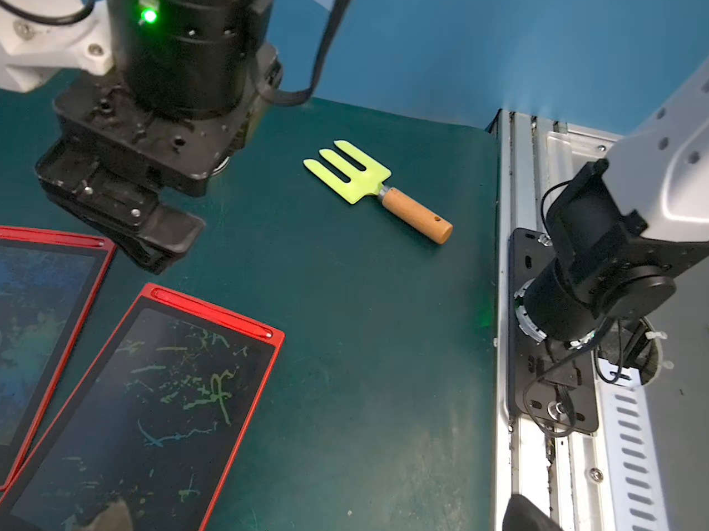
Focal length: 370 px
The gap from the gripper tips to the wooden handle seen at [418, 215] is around 332 mm.
